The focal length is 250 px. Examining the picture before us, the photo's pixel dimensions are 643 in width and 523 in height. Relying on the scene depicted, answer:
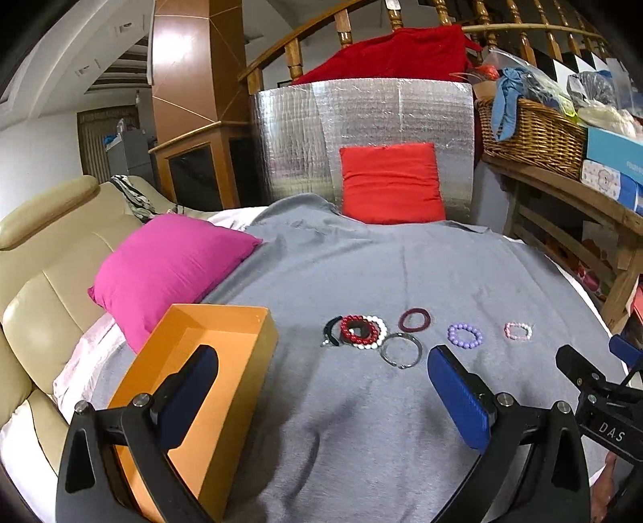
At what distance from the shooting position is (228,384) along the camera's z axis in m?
0.313

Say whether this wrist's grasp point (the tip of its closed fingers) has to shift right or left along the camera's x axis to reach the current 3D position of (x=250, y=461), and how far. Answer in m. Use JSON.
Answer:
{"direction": "left", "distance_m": 0.082}

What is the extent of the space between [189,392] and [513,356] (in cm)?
40.7

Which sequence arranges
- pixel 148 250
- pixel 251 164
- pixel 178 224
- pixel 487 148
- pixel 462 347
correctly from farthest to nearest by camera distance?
pixel 251 164, pixel 487 148, pixel 178 224, pixel 148 250, pixel 462 347

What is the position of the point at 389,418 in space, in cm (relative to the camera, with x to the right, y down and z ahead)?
(8.0, 16.6, 24.9)

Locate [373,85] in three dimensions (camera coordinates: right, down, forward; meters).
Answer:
(0.222, -0.804, 0.796)

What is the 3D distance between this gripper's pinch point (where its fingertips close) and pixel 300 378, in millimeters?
220

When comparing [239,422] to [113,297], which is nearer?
[239,422]

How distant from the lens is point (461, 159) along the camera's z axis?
2.860ft

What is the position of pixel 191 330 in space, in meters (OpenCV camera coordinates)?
(-0.245, 0.101, 0.412)

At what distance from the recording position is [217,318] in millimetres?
385

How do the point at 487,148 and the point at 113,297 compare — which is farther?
the point at 487,148

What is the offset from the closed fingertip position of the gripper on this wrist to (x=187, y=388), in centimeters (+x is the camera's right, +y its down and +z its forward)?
(-5.0, 0.7, -5.4)

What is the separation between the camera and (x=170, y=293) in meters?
0.415

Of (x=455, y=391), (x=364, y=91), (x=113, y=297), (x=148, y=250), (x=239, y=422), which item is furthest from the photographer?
(x=364, y=91)

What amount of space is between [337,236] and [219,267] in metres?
0.342

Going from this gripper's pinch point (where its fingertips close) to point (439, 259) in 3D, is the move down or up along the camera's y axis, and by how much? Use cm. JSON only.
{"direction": "up", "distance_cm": 7.7}

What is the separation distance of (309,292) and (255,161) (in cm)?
88.3

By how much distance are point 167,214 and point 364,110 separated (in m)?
0.867

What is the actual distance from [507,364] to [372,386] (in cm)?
21.0

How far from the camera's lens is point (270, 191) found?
116.5cm

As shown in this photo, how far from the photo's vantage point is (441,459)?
189 mm

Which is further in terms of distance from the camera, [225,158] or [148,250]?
[225,158]

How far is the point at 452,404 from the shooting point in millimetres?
78

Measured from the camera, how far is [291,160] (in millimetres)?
1057

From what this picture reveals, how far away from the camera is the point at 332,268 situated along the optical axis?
56.4 cm

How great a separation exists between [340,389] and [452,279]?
0.334m
